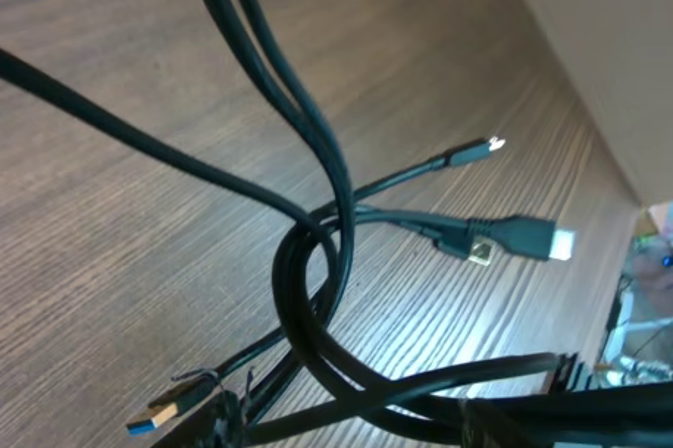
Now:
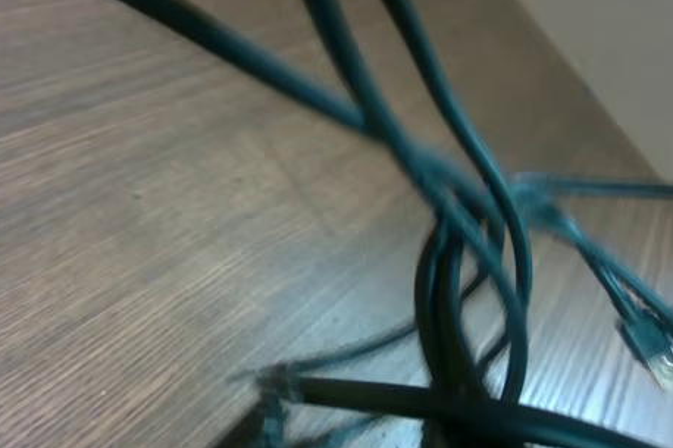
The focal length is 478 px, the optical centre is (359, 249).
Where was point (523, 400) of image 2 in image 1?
[453, 264]
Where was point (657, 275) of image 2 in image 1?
[569, 191]
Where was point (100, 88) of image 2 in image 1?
out of view
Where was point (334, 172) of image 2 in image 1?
[313, 65]
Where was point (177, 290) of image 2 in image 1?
[191, 145]
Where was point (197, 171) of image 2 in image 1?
[203, 50]
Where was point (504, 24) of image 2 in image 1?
out of view
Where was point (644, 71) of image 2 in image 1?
[582, 6]
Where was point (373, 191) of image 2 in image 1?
[345, 86]
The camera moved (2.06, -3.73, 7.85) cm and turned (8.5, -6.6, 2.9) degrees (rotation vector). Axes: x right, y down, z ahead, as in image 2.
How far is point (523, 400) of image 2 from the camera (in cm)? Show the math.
Match in image 1: (453, 264)
Lens distortion: small
Corrected for the turn = (453, 264) rotated by (-8.5, 6.6, -2.9) degrees = (516, 331)
Disparity in y = 331 - 400 = -69 px
Pixels from centre = 331 - 249 = 82 px
Depth = (focal length * move down - pixels from centre * move ahead) / disparity = (478 * (-3.73) - 82 * 7.85) / (-69) = (-1782.94 - 643.7) / (-69) = -2426.64 / (-69) = 35.2 cm
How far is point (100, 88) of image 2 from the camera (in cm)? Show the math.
Match in image 1: out of view, so can't triangulate
Depth: about 27.0 cm
